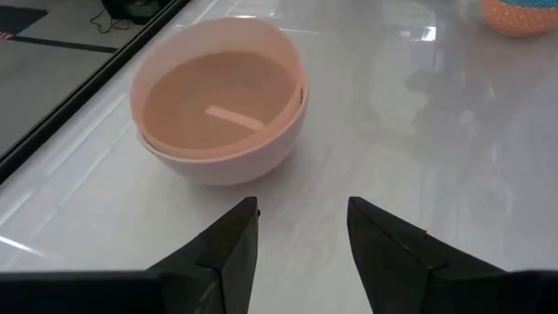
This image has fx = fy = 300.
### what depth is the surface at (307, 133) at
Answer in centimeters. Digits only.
38.9

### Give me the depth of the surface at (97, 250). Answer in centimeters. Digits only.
31.8

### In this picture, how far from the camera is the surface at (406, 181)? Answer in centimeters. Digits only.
32.8

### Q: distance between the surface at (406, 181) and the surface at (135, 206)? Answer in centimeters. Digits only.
31.3

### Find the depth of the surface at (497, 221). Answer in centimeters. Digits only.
28.9

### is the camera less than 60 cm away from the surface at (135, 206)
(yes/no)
yes

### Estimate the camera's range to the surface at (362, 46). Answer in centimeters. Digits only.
49.6

